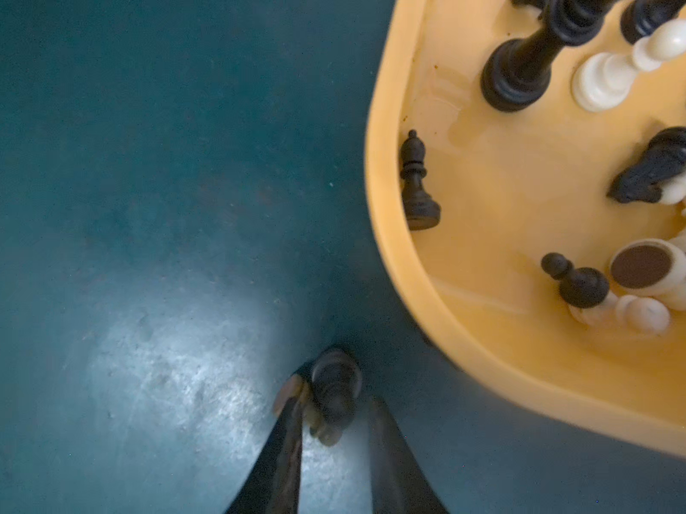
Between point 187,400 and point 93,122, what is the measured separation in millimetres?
119

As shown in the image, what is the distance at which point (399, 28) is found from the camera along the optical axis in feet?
0.187

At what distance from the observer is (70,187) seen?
11.5 cm

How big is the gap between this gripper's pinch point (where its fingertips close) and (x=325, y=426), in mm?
18

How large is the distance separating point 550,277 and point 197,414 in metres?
0.160

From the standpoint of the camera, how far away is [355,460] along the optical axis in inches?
4.94

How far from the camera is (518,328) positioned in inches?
4.70

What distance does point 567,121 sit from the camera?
5.23 inches

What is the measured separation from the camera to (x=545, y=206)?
5.18 inches

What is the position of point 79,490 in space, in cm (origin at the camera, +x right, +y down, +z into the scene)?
(-11.0, 9.1, 11.4)

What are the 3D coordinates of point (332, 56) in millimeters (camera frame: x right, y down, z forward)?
(-5, -84, 129)

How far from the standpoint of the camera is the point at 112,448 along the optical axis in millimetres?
115

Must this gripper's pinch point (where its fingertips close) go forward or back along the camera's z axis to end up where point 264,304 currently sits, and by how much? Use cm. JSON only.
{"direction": "forward", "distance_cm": 2.7}

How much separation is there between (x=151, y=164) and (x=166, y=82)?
0.113 feet

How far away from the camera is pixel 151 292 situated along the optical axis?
0.118 meters

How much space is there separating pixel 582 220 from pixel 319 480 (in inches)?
6.10

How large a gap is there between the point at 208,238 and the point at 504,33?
15.3cm

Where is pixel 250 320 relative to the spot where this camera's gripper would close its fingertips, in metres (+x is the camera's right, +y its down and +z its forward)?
(-0.034, -0.024, 0.027)

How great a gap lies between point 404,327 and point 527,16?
0.451ft

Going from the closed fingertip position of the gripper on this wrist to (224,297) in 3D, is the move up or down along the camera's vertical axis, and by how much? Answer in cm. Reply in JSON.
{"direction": "up", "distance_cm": 3.3}

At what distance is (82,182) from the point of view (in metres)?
0.116

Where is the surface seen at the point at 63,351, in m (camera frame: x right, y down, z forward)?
(-0.118, 0.037, 0.114)
